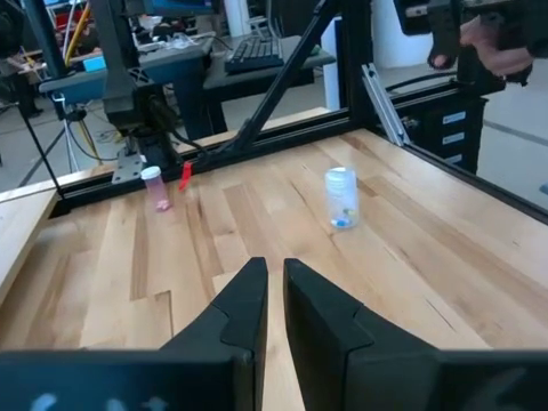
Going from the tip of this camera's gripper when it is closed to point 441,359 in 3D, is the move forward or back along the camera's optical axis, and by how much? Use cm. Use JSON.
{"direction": "back", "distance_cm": 7.3}

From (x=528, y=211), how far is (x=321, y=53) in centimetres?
77.5

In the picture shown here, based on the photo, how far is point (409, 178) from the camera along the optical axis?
492 mm

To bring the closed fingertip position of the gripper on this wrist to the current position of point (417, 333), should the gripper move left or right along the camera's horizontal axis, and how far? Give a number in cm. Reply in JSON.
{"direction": "right", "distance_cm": 10.8}

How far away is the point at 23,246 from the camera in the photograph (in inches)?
16.08

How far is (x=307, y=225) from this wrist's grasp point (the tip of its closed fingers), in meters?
0.329

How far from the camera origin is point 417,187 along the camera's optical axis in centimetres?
47.0

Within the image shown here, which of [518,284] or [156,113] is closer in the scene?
[518,284]

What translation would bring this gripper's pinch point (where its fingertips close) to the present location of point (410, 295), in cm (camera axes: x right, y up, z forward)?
(11.4, -5.6, 21.3)

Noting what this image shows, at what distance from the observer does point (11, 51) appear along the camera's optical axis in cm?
34.6

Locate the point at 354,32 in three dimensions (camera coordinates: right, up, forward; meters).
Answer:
(0.126, 0.274, 0.599)

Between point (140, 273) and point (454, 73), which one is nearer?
point (140, 273)

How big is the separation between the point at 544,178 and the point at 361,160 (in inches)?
74.36

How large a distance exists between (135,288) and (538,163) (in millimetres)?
2367

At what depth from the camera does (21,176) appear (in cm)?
304.6

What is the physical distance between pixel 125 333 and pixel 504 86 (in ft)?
2.485

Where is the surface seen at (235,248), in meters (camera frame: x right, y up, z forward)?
(-0.044, -0.049, 0.419)

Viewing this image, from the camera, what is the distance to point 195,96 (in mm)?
998

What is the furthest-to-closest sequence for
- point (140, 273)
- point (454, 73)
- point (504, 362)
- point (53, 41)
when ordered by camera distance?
point (53, 41), point (454, 73), point (140, 273), point (504, 362)

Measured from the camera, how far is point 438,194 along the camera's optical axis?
44.9 centimetres

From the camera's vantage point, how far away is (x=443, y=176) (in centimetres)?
48.4

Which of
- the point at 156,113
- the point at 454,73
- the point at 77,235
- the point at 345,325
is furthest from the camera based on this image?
the point at 454,73

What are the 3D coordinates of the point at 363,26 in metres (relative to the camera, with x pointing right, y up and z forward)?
(0.140, 0.282, 0.598)

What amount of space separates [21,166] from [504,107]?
4.103 m

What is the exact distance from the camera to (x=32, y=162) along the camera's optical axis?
332.2 cm

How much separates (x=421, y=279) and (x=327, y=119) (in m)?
0.419
